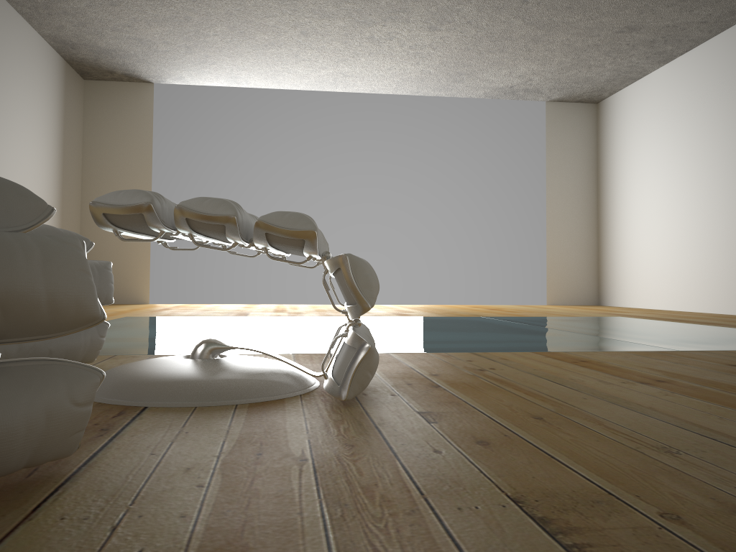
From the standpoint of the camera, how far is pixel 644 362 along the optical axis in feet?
6.56

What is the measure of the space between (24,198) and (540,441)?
821 millimetres

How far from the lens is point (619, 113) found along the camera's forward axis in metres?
7.24

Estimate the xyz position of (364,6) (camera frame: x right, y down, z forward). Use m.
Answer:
(-0.03, -2.00, 5.07)

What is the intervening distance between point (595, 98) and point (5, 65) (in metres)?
6.09

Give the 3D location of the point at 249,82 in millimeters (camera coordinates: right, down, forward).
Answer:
(-1311, -1923, 7019)

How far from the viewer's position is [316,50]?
605cm

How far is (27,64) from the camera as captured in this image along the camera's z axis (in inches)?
215

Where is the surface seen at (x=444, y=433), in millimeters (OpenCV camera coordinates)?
(124, 285, 1028)

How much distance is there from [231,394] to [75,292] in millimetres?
556

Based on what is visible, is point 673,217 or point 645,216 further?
point 645,216

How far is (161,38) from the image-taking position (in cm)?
578

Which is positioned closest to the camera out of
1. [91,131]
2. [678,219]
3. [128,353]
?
[128,353]

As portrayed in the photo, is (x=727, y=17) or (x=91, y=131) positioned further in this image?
(x=91, y=131)

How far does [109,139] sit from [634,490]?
716cm

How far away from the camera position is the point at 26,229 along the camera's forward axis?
856 millimetres

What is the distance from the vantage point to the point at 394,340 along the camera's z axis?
2.72 metres

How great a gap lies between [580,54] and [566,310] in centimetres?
245

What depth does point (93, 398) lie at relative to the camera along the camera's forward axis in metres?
0.81

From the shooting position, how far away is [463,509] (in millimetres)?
682

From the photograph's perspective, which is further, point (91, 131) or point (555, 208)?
point (555, 208)

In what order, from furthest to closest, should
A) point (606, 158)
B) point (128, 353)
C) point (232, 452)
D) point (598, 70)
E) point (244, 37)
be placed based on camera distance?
point (606, 158) > point (598, 70) > point (244, 37) > point (128, 353) > point (232, 452)

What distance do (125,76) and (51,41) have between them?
103cm
